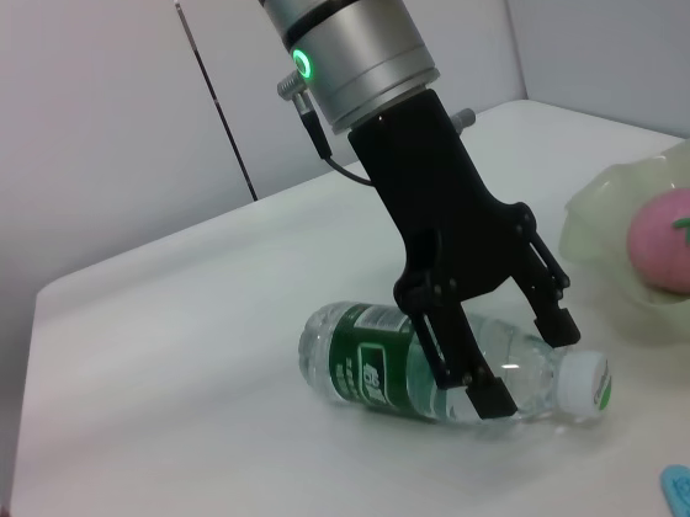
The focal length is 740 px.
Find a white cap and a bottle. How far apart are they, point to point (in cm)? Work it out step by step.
White cap: at (584, 374), depth ≈ 36.3 cm
Bottle: at (360, 350), depth ≈ 40.6 cm
Offset in the image plane ≈ 11.2 cm
Depth offset = 40.6 − 36.3 = 4.3 cm
Distance = √(offset in the image plane² + depth offset²) = √(11.2² + 4.3²) = 12.0 cm
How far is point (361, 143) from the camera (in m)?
0.320
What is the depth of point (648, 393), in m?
0.394
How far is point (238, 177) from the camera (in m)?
0.870
